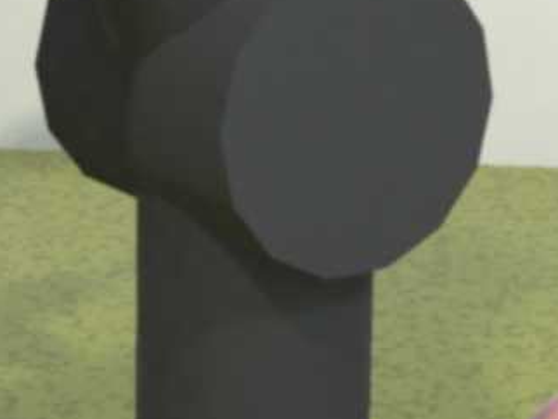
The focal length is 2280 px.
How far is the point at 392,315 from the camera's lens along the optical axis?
38.35 inches

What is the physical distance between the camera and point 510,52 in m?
1.207

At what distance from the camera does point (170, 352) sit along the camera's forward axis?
0.602m

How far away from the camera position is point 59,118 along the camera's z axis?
61.7cm

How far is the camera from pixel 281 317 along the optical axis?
591 mm

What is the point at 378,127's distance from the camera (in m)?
0.574

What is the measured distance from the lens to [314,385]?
599mm
